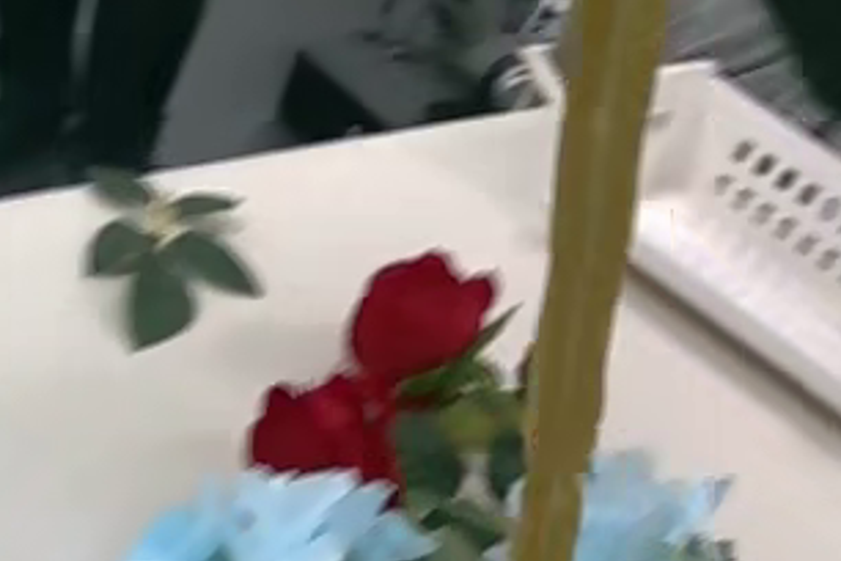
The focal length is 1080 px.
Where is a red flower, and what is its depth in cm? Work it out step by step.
Position in the image: (419, 314)
Edges: (391, 382), (447, 257)
Size in the image = sqrt((447 - 391)^2 + (382 - 257)^2) = 137 px
Real size ≈ 7.0 cm
Distance from the camera = focal length * real size / size in the image = 1080 * 7.0 / 137 = 55.2 cm
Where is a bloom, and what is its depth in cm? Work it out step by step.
Position in the image: (336, 424)
Edges: (260, 416), (390, 434)
Size in the image = sqrt((390 - 260)^2 + (434 - 416)^2) = 131 px
Real size ≈ 5.8 cm
Distance from the camera = focal length * real size / size in the image = 1080 * 5.8 / 131 = 47.8 cm
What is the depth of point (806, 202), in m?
1.013
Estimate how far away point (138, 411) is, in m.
0.496
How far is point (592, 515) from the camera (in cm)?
40.7
